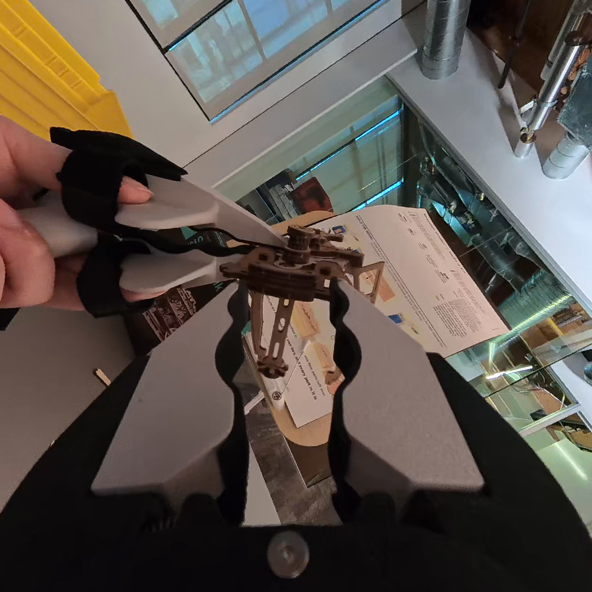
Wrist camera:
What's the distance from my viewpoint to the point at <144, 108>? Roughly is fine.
about 2.96 m
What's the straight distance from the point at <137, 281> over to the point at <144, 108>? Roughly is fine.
about 3.40 m
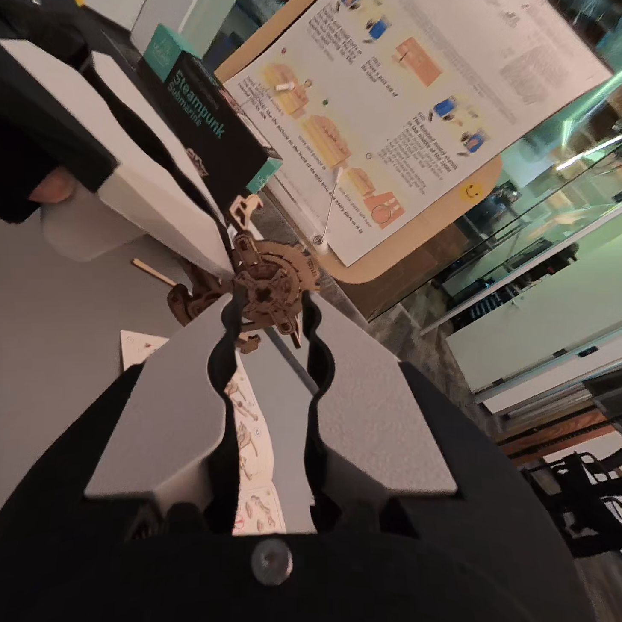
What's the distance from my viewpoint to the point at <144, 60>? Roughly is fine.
about 0.37 m
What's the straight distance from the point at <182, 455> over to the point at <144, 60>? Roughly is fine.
about 0.46 m
